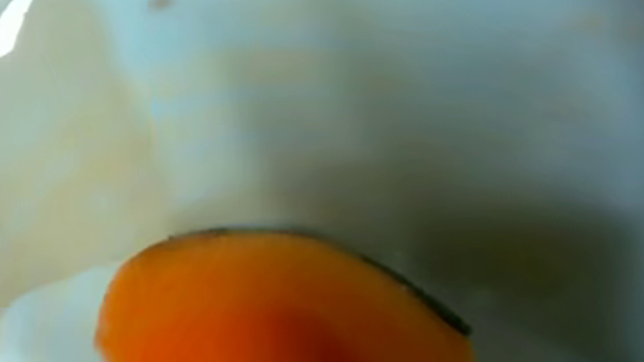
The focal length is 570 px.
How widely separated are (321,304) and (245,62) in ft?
0.125

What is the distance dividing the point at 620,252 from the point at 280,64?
0.068 m

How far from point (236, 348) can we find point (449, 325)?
0.125 feet

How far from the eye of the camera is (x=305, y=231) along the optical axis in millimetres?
93

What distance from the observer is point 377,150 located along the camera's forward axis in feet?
0.302

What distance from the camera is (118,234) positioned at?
0.088 m

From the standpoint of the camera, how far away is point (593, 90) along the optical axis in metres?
0.098

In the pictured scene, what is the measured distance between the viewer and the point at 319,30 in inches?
3.44

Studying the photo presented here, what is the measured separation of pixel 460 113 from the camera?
0.308 ft

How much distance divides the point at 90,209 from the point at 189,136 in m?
0.020

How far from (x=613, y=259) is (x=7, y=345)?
0.106m

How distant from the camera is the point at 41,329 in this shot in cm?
8.9

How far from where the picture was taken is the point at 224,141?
8.8 centimetres

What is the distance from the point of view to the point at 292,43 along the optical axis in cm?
8.7

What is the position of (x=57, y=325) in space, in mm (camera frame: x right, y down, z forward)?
(-44, 24, 89)

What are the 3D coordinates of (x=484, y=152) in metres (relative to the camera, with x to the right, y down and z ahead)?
(0.026, -0.004, 0.096)

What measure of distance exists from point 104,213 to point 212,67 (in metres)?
0.028

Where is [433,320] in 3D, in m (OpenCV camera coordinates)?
(0.018, 0.023, 0.096)
